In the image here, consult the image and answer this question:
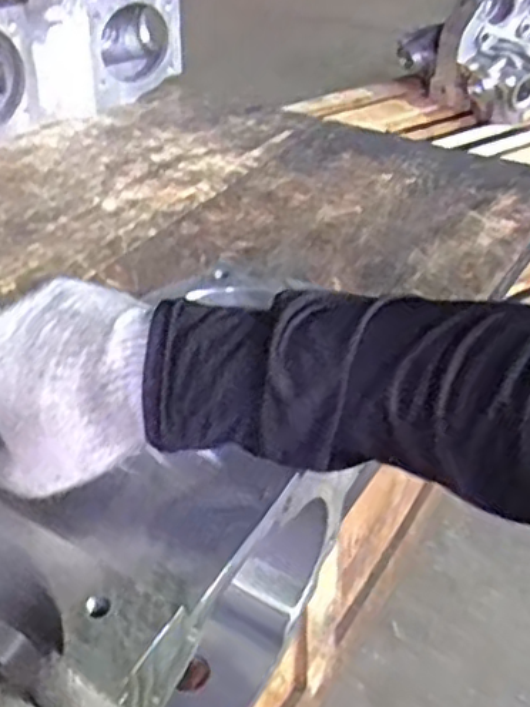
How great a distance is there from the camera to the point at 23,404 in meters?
0.364

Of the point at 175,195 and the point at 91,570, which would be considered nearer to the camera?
the point at 91,570

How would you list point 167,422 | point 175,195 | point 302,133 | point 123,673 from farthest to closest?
point 302,133 → point 175,195 → point 167,422 → point 123,673

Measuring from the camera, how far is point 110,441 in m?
0.365

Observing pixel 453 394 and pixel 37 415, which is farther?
pixel 37 415

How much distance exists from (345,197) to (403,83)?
63.07 inches

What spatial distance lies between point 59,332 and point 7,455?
6.1 centimetres

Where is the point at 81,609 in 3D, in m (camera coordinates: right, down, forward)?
(-0.076, 0.105, 0.344)

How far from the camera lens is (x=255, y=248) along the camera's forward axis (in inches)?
35.47

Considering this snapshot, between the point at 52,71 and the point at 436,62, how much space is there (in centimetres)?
155.6

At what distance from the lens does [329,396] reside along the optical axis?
0.335 metres

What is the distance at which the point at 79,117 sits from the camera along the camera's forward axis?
123.5cm

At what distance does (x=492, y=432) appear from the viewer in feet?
1.057

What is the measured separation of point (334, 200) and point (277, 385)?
703 millimetres

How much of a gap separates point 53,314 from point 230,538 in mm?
133

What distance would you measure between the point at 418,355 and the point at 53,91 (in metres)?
1.029

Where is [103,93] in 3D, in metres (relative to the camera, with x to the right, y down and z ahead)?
(-0.250, -0.403, 1.233)

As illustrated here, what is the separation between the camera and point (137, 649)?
0.330 m

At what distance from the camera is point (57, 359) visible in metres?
0.364

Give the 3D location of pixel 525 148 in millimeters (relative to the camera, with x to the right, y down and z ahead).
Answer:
(641, -507, 2049)

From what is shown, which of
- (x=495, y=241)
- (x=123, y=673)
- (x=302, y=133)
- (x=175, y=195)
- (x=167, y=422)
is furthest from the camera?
(x=302, y=133)

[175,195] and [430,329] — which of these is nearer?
[430,329]

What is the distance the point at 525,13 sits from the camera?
7.665 ft
